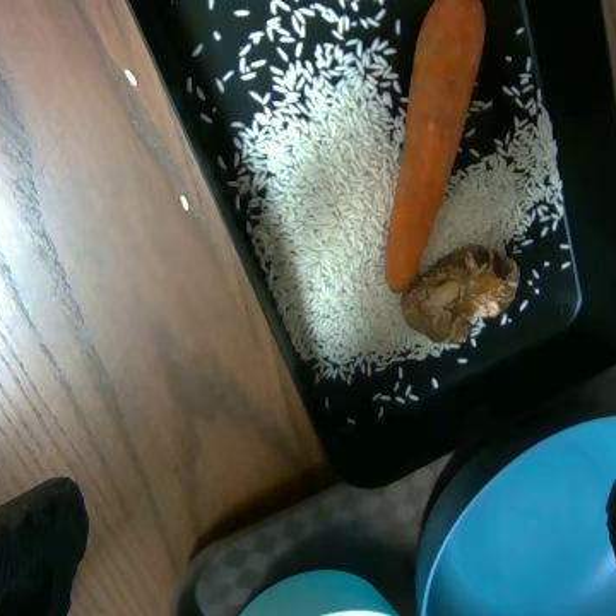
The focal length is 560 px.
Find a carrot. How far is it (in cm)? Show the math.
Location: (454, 28)
Edge pixels: (406, 138), (456, 150)
Apparent size = √((456 - 406)² + (150 - 138)²) = 51 px
True size ≈ 2.3 cm
Distance from the camera = focal length · true size / apparent size = 560 · 2.3 / 51 = 25.3 cm
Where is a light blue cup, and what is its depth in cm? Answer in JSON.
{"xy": [320, 587], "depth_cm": 30.4}
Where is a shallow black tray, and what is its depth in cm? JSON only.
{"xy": [538, 353], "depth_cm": 32.7}
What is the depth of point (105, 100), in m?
0.226
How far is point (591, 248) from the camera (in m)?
0.309
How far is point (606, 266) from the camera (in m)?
0.305
